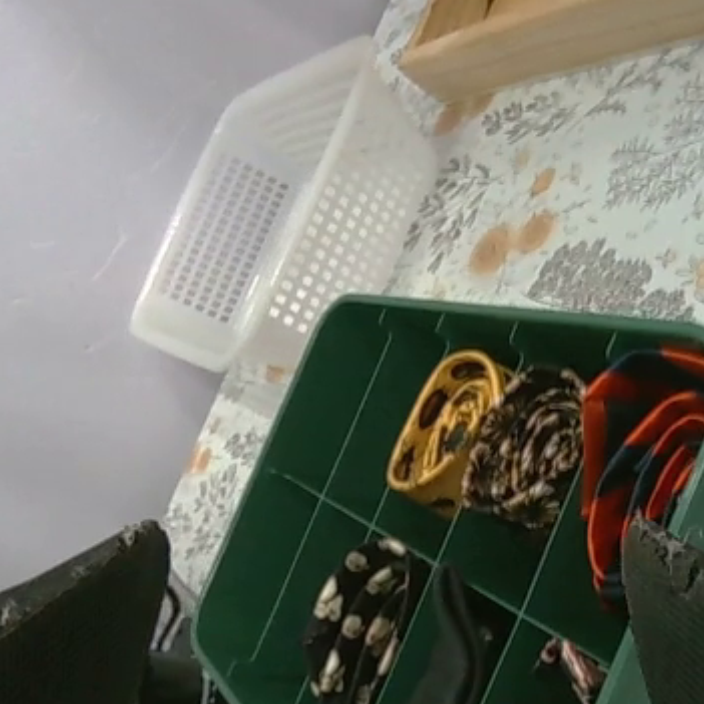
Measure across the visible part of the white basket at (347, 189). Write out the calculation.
True size ≈ 24.0 cm
Edge pixels: (226, 365), (372, 48)
Size in the image = √((372 − 226)² + (365 − 48)²) = 349 px
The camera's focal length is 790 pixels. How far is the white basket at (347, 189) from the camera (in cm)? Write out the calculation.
Depth = focal length × true size / size in the image = 790 × 24.0 / 349 = 54.3 cm
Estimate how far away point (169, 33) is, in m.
0.799
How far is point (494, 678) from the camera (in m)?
0.301
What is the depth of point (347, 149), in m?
0.541
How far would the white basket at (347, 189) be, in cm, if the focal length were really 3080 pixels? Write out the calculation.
Depth = focal length × true size / size in the image = 3080 × 24.0 / 349 = 211.8 cm
